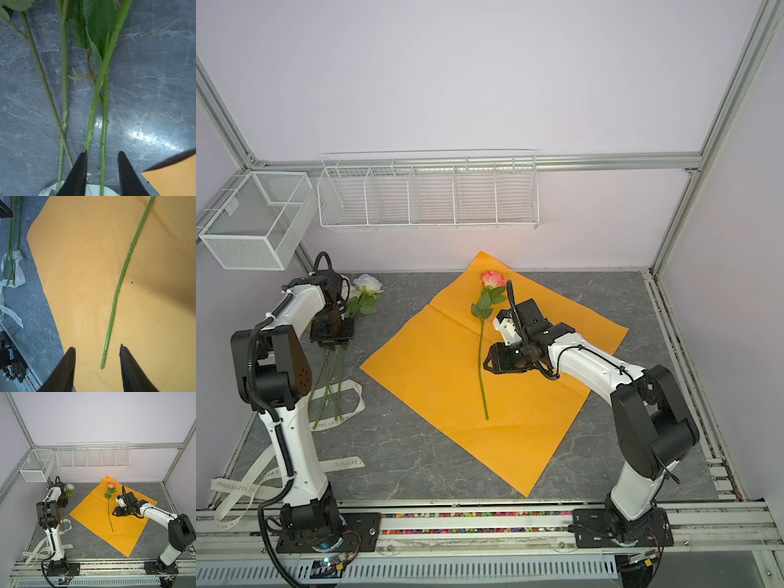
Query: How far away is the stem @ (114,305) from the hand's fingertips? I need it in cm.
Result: The stem @ (114,305) is 10.0 centimetres away.
